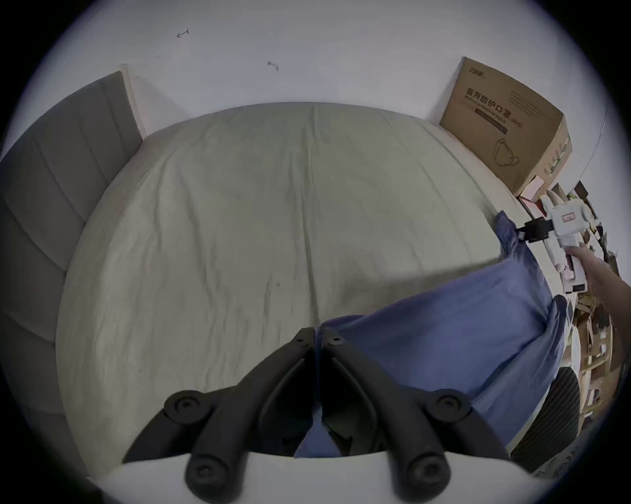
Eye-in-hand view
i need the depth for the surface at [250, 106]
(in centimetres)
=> 56.1
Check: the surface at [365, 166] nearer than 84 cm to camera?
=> yes
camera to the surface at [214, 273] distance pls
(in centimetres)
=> 20.0
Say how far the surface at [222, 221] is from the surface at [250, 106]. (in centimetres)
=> 64.0
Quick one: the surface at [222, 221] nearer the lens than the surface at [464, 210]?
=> yes
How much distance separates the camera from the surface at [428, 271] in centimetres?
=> 22.4
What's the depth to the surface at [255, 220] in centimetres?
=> 24.6
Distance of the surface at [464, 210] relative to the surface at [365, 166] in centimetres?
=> 23.6
